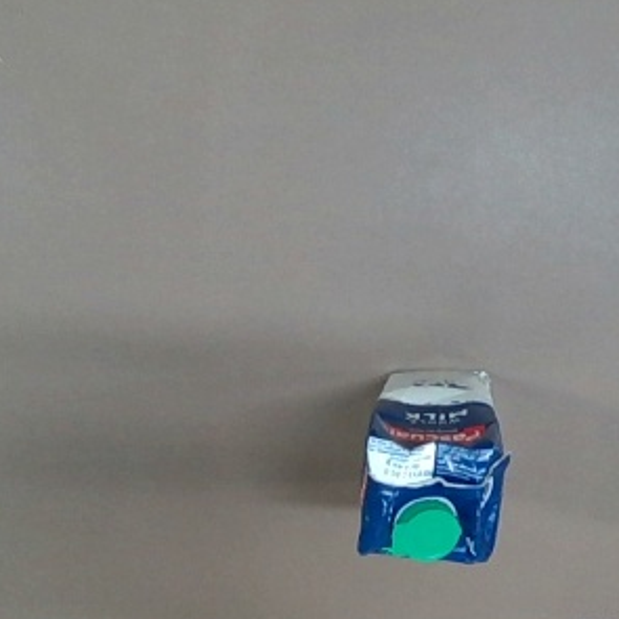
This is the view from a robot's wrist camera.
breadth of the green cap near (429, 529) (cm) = 3.3
